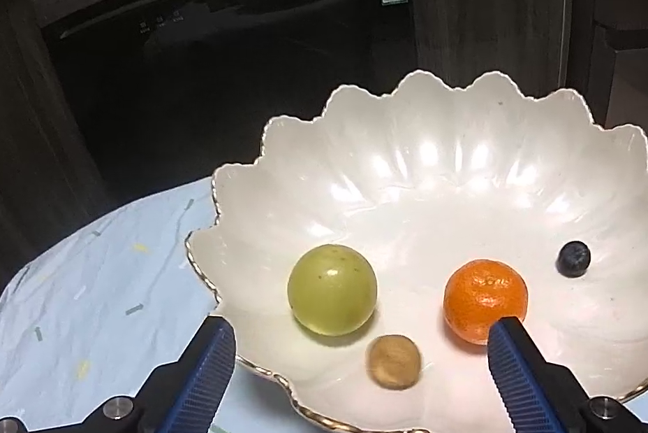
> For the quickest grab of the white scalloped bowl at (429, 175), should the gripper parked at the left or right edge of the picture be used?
right
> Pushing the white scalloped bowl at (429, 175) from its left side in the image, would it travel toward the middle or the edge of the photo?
the edge
